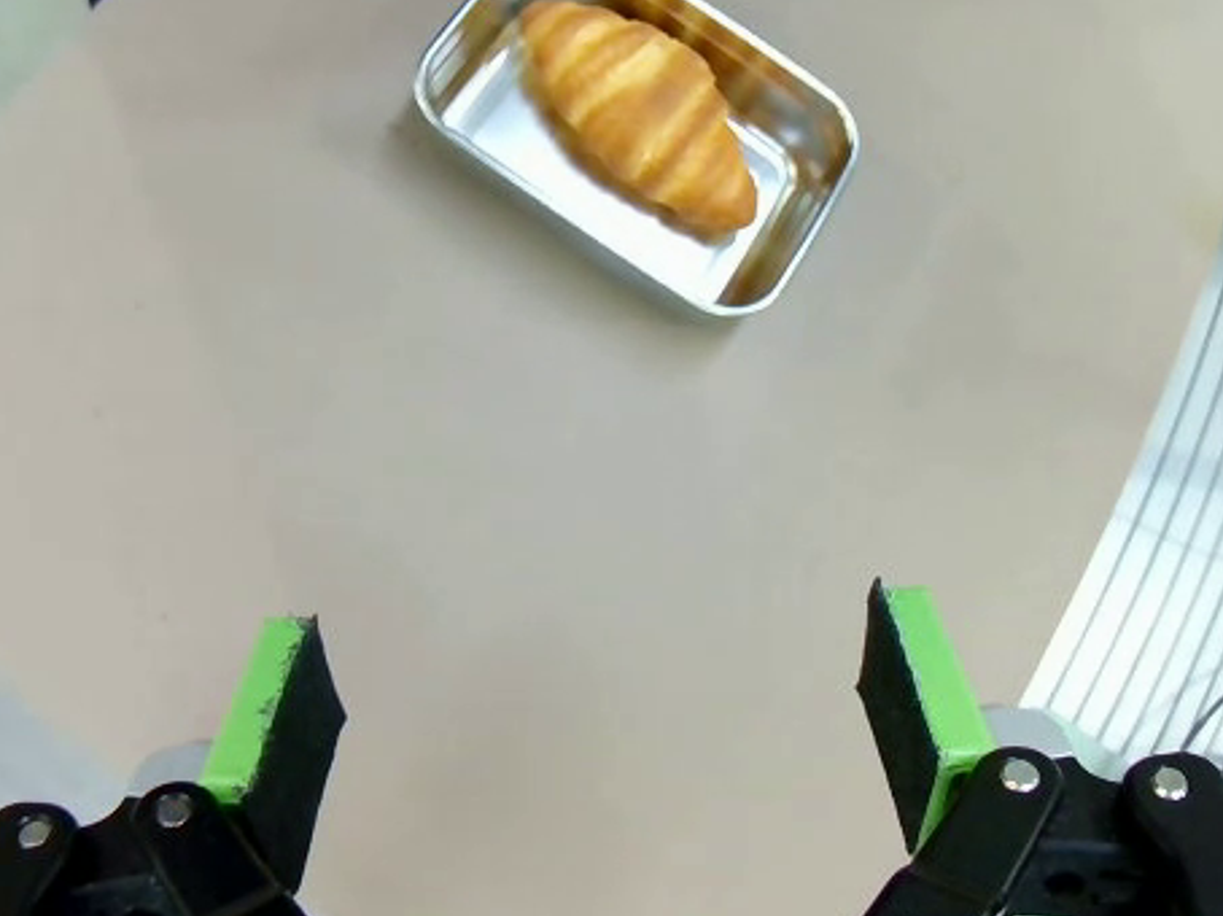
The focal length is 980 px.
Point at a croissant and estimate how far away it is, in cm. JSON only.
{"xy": [634, 98], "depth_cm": 43.6}
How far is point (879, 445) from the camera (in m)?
0.47
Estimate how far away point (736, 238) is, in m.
0.47
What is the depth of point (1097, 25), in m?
0.56
